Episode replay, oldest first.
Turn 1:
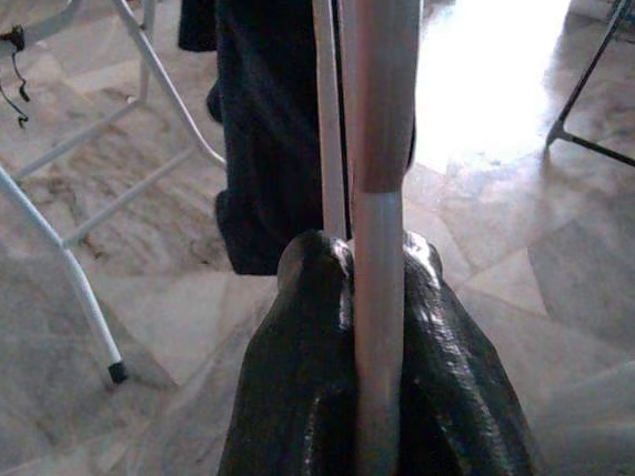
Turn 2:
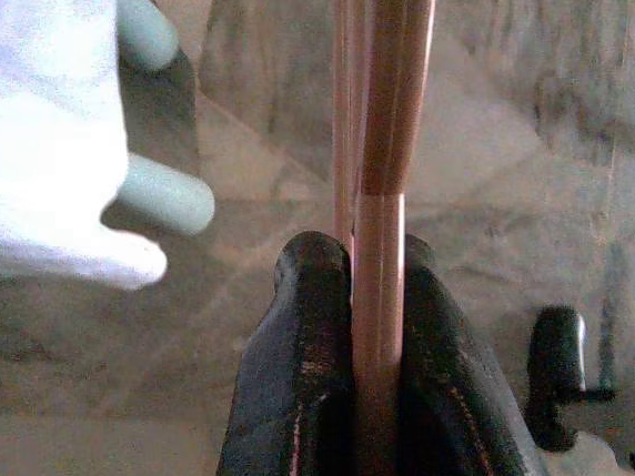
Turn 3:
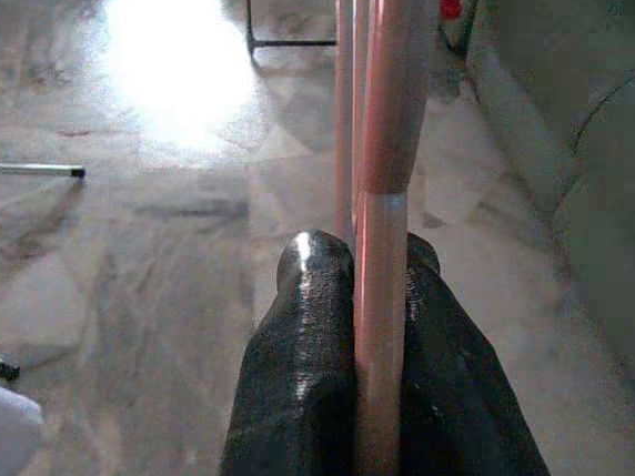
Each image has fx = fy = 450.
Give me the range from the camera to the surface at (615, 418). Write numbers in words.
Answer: eight hundred fourteen millimetres
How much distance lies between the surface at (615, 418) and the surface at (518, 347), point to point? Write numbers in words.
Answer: two hundred four millimetres
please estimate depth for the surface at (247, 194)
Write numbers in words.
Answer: one thousand sixty-four millimetres
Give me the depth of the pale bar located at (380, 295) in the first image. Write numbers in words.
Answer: fifty-eight millimetres
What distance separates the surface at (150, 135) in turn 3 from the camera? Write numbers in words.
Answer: one thousand one hundred ninety millimetres
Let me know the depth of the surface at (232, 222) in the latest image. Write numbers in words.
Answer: one thousand six millimetres
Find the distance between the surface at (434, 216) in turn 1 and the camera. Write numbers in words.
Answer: one thousand eleven millimetres
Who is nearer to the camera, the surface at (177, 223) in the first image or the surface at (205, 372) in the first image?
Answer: the surface at (205, 372) in the first image
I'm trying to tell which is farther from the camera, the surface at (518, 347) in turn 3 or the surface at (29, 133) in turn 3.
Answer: the surface at (29, 133) in turn 3
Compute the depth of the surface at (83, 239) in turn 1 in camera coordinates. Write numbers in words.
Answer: nine hundred forty-nine millimetres
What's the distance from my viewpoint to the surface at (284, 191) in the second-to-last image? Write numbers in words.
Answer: six hundred thirty-six millimetres
